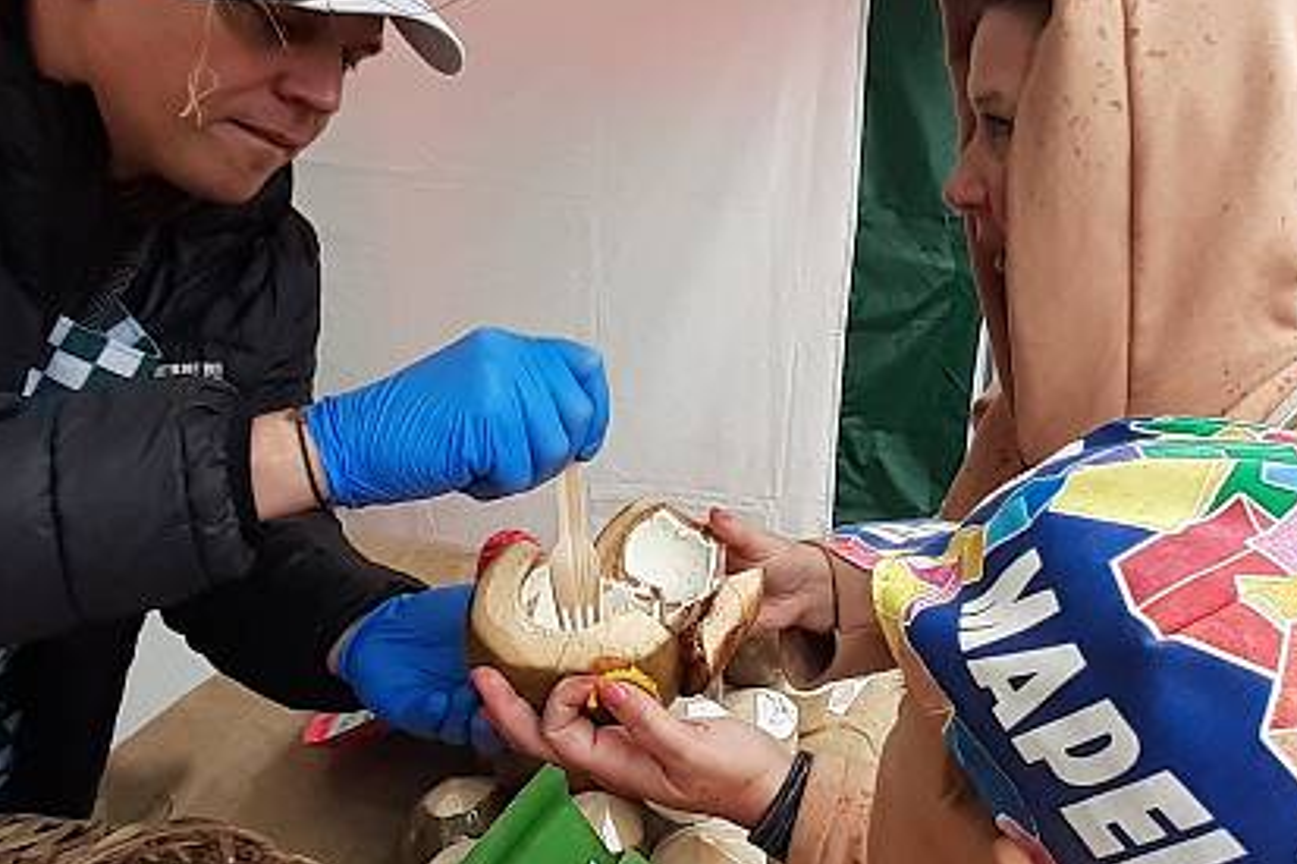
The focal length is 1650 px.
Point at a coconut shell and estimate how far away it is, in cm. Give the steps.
Pixel: (557, 648)
Edge pixels: (469, 611), (679, 670)
Span in the image = √((679 - 469)² + (670 - 611)²) = 218 px
Actual span ≈ 13.8 cm
Depth = focal length · actual span / span in the image = 1650 · 13.8 / 218 = 104.4 cm
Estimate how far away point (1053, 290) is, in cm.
84.2
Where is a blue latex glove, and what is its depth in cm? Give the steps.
Pixel: (466, 422)
Edge pixels: (318, 457), (604, 388)
Span in the image = √((604 - 318)² + (457 - 388)²) = 294 px
Actual span ≈ 15.0 cm
Depth = focal length · actual span / span in the image = 1650 · 15.0 / 294 = 84.2 cm
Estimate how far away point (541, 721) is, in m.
0.98
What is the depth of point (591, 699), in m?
0.98
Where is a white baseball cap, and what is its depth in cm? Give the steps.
Pixel: (406, 23)
Edge pixels: (299, 1), (466, 51)
Span in the image = √((466 - 299)² + (51 - 1)²) = 174 px
Actual span ≈ 9.7 cm
Depth = focal length · actual span / span in the image = 1650 · 9.7 / 174 = 92.0 cm
